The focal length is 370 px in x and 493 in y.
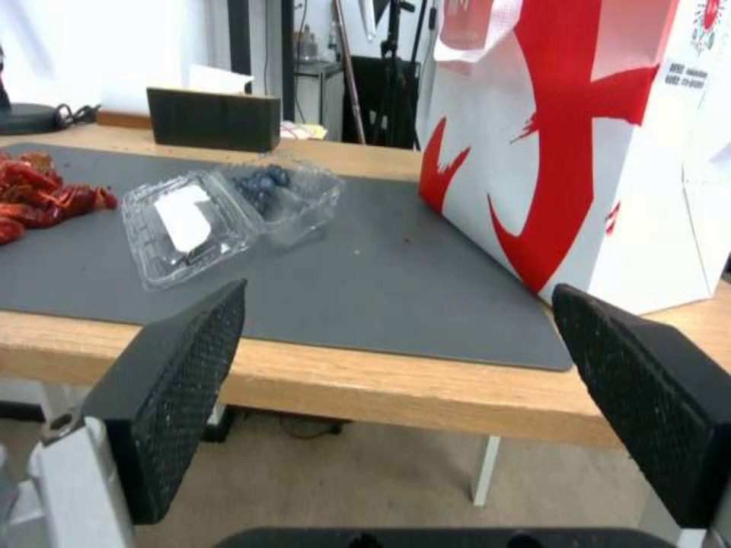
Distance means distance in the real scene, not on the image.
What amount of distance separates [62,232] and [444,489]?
3.506 ft

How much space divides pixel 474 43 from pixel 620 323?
29.0 centimetres

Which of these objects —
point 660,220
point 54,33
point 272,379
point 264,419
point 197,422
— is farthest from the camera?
point 264,419

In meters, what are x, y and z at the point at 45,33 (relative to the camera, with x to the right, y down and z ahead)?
(-0.705, -0.410, 0.799)

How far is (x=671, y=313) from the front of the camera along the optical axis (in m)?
0.35

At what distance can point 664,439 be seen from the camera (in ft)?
0.25

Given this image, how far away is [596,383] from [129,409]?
111 millimetres

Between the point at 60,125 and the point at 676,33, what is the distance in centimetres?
97.0

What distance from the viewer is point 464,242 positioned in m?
0.45

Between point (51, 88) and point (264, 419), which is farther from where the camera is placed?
point (264, 419)

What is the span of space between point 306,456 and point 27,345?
1.01m

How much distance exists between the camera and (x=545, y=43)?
0.31 metres

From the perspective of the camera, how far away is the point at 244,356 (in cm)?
26.5

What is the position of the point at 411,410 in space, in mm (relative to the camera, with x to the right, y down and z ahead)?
(30, 66, 250)

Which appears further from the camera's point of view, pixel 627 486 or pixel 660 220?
pixel 627 486

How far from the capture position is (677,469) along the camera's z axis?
0.242 feet

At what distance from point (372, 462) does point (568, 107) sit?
105.1 cm

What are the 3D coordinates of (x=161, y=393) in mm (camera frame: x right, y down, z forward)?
(-42, 17, 74)

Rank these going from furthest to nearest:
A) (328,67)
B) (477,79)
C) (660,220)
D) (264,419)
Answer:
(328,67), (264,419), (477,79), (660,220)

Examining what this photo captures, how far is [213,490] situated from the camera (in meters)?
1.07

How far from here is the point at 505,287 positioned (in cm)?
37.1

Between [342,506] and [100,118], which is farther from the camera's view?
[342,506]

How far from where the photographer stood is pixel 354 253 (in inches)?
15.99
